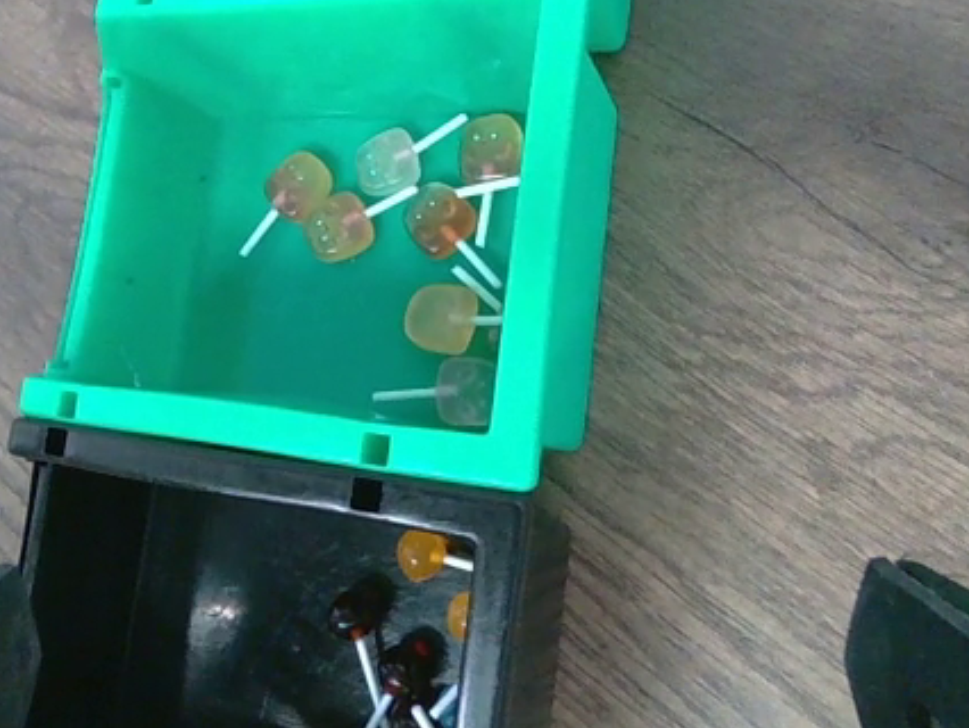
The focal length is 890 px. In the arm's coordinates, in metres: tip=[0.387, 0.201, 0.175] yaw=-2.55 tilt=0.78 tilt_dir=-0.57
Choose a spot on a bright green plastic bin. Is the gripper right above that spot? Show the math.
Bright green plastic bin: pixel (199, 342)
Going straight down, the gripper lands at: (655, 565)
Error right in the image ~ -0.149 m
Error up in the image ~ 0.071 m
Image right, in the arm's axes = (cos(yaw), sin(yaw)) = (cos(-2.55), sin(-2.55)) = (-0.830, -0.558)
Image up, in the arm's axes = (-sin(yaw), cos(yaw)) = (0.558, -0.830)
Move = error right * image right + error up * image up = -0.149 * (-0.830, -0.558) + 0.071 * (0.558, -0.830) = (0.163, 0.024) m
Goal = tip + move = (0.387, 0.201) + (0.163, 0.024) = (0.550, 0.225) m
Distance to move = sqrt(0.163**2 + 0.024**2) = 0.165 m
Lined up (within 0.02 m)? 0.165 >= 0.02, so no
